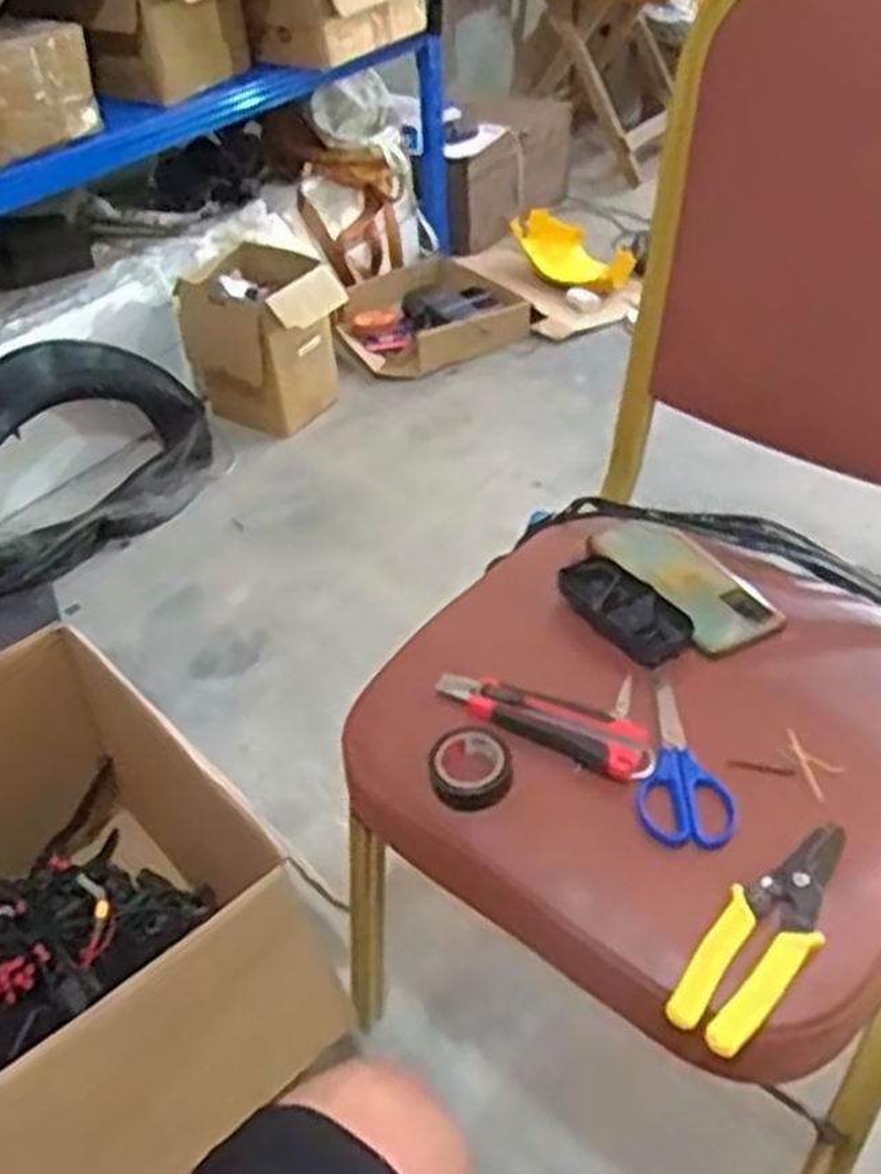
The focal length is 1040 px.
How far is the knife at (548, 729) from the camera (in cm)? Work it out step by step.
Edge pixels: (440, 676), (652, 765)
Real size parallel to the image plane ≈ 15.9 cm
Apparent size = √((652 - 440)² + (765 - 676)²) = 230 px
Depth = focal length · real size / apparent size = 1040 · 15.9 / 230 = 71.9 cm
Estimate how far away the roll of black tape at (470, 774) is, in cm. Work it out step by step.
Edge pixels: (426, 769), (513, 769)
Real size parallel to the image plane ≈ 5.7 cm
Apparent size = 513 - 426 = 87 px
Depth = focal length · real size / apparent size = 1040 · 5.7 / 87 = 68.1 cm
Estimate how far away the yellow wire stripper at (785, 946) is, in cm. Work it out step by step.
Edge pixels: (842, 828), (700, 1037)
Real size parallel to the image plane ≈ 14.3 cm
Apparent size = √((842 - 700)² + (1037 - 828)²) = 253 px
Depth = focal length · real size / apparent size = 1040 · 14.3 / 253 = 58.8 cm
